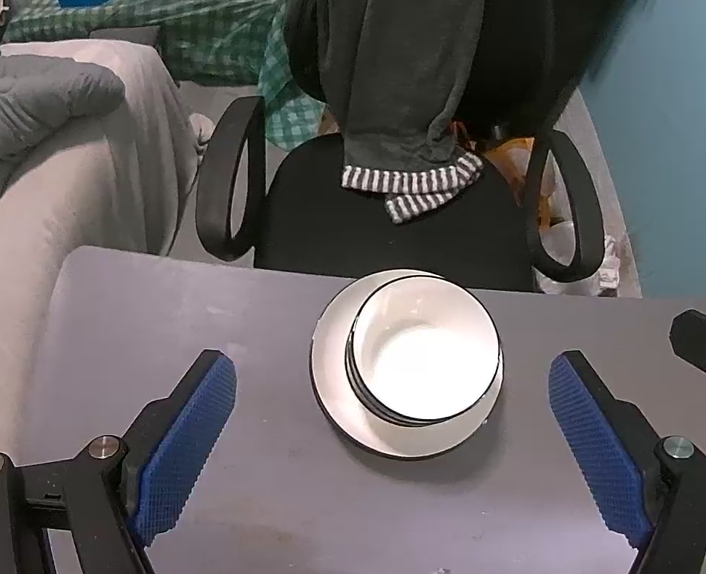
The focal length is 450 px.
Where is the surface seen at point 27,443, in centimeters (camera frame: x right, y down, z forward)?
(-33.8, 17.3, 35.2)

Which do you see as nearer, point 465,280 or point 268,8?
point 465,280

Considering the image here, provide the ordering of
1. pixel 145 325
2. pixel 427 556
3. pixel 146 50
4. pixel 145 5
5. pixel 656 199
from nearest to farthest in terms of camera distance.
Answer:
1. pixel 427 556
2. pixel 145 325
3. pixel 656 199
4. pixel 146 50
5. pixel 145 5

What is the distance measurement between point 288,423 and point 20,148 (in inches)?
31.41

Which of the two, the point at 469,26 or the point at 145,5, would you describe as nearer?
the point at 469,26

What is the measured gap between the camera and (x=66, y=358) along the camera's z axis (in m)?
0.396

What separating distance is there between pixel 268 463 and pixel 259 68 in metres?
1.385

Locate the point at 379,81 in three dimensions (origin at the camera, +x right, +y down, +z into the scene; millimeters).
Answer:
(43, -347, 702)

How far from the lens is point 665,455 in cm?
7.4

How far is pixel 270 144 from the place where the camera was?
1.385m

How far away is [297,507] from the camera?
370mm

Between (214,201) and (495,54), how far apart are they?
1.674 ft

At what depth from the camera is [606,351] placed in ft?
1.490

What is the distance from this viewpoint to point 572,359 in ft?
0.354

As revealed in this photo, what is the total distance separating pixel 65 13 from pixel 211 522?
1562mm

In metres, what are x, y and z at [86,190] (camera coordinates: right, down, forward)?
(-0.556, -0.180, 0.793)

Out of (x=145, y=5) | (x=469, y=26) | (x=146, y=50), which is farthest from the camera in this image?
(x=145, y=5)

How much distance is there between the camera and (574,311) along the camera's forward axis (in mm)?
470

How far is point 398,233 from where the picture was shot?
0.753 meters

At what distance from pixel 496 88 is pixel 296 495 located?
696mm

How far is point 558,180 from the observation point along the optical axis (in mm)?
1164

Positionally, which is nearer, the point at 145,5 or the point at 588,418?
the point at 588,418

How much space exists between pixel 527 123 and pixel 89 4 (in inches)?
58.78
